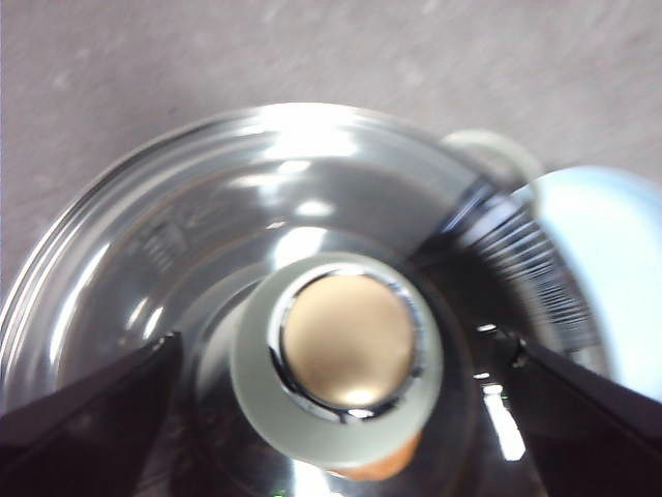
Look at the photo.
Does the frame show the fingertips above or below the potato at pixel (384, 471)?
Above
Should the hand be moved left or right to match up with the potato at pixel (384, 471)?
Right
